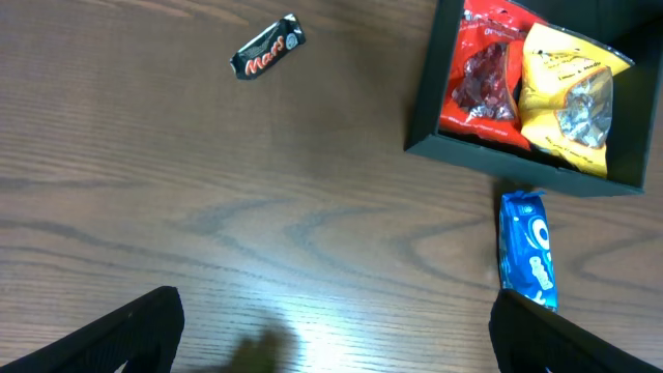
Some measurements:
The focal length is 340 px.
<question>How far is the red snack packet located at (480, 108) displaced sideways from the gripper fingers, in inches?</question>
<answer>right: 5.6 in</answer>
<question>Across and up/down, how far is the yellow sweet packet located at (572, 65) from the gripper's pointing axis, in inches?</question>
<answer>right: 9.2 in; up: 1.4 in</answer>
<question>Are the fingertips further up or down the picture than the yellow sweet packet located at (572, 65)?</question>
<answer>down</answer>
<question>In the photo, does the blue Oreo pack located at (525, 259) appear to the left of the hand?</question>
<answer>no</answer>
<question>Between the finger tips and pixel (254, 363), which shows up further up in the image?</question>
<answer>the finger tips</answer>
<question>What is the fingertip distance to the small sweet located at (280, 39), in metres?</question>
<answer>around 0.305 m</answer>
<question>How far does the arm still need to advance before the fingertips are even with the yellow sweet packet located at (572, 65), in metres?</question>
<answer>around 0.276 m</answer>
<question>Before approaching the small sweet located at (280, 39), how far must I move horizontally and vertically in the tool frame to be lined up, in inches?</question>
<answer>left: 2.1 in; up: 2.2 in</answer>
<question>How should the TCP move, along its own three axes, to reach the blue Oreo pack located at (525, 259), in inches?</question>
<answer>right: 7.3 in; down: 5.2 in; forward: 7.4 in</answer>
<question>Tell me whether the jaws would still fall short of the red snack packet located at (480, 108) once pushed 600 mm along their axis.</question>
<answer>no</answer>
